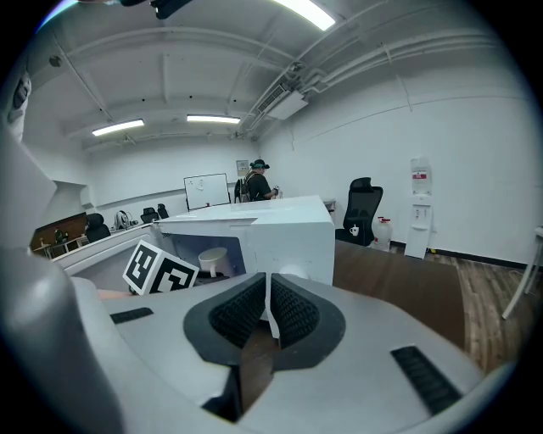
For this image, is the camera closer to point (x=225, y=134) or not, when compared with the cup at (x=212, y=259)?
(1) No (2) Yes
1
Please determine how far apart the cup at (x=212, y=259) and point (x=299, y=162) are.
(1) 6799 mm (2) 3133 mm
2
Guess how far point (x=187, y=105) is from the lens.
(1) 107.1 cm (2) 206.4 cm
2
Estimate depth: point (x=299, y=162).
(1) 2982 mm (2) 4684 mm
1
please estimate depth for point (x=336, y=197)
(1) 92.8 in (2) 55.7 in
1
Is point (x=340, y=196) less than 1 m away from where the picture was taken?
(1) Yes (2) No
2
